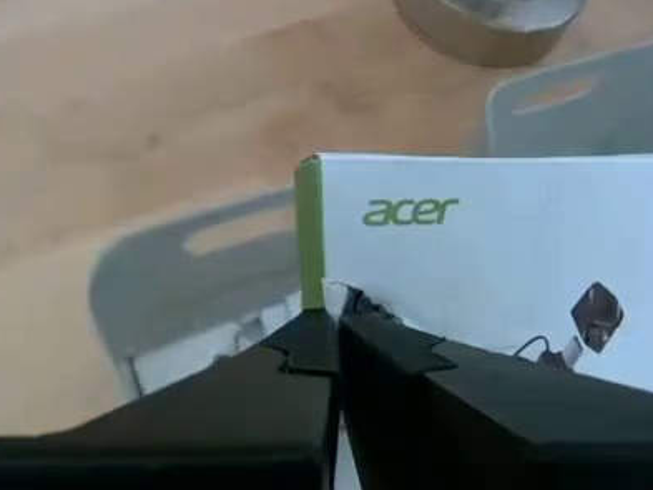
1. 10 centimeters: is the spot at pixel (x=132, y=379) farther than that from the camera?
Yes
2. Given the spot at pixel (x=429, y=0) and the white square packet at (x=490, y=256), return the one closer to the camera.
The white square packet at (x=490, y=256)
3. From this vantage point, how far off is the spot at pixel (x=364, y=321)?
Approx. 10 centimeters
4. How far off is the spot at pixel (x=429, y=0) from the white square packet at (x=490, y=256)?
Approx. 30 centimeters
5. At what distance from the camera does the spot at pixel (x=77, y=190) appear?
Approx. 28 centimeters
